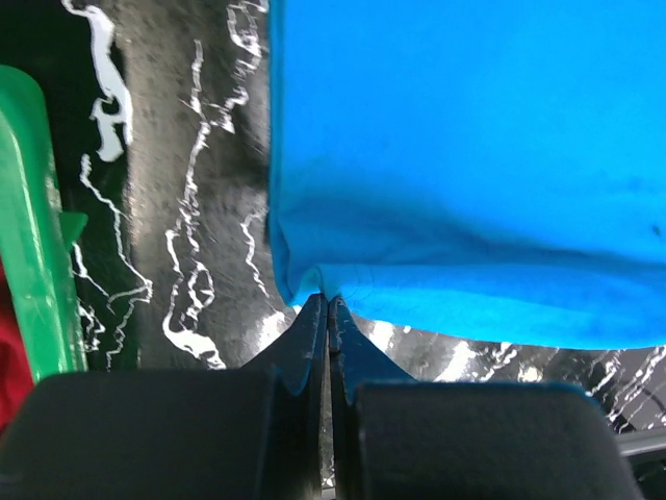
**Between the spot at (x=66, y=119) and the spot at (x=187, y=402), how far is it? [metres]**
Around 0.154 m, point to point.

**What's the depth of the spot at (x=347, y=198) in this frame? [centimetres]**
The spot at (x=347, y=198) sits about 19.1 cm away.

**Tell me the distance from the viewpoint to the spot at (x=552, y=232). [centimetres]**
Roughly 23.6 cm.

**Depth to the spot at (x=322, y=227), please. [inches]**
Roughly 7.6 in.

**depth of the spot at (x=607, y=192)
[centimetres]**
It's roughly 23.3 cm from the lens.

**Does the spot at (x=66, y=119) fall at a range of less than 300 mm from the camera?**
yes

